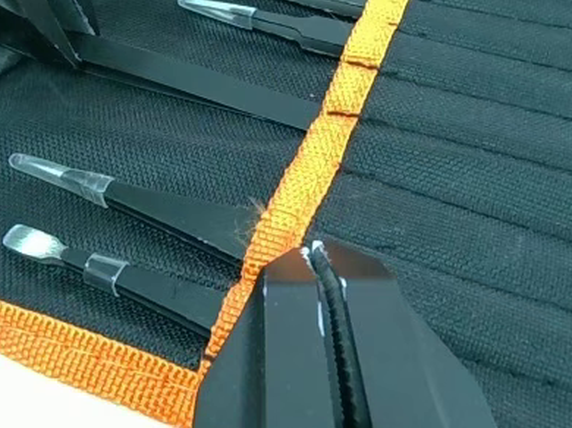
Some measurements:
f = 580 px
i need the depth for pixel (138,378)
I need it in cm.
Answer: Somewhere near 9.6cm.
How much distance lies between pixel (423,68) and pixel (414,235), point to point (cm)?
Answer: That's roughly 4.5cm.
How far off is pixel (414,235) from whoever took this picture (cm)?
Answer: Roughly 11.6cm from the viewpoint.
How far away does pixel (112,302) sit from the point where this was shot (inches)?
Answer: Estimated at 4.3in.
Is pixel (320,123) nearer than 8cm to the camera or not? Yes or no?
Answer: no
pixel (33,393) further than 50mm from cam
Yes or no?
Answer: yes
